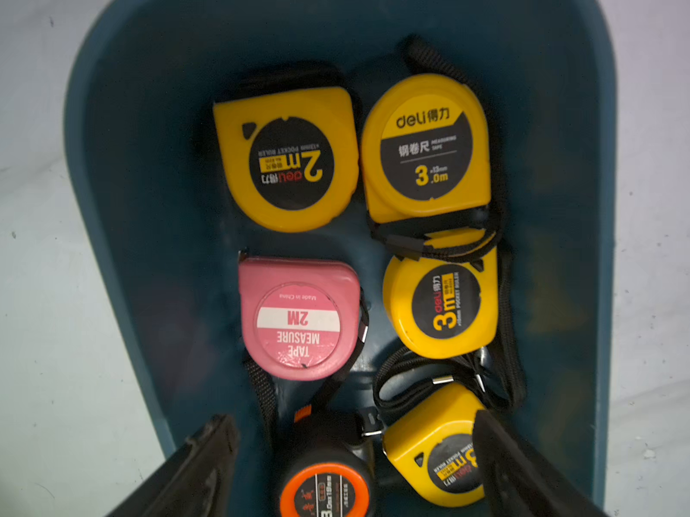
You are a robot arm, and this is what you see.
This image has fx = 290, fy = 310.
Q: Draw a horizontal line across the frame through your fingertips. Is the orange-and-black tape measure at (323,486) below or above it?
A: below
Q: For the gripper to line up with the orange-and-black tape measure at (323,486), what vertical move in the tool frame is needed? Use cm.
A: down: 7.0 centimeters
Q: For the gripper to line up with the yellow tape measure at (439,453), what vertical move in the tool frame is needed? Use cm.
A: down: 6.3 centimeters
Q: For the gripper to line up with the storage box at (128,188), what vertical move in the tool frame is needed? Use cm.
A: up: 6.4 centimeters
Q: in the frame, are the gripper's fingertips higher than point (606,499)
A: yes
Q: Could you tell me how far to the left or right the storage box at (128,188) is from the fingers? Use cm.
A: left: 7.3 centimeters
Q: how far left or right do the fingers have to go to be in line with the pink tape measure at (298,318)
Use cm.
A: left: 2.2 centimeters
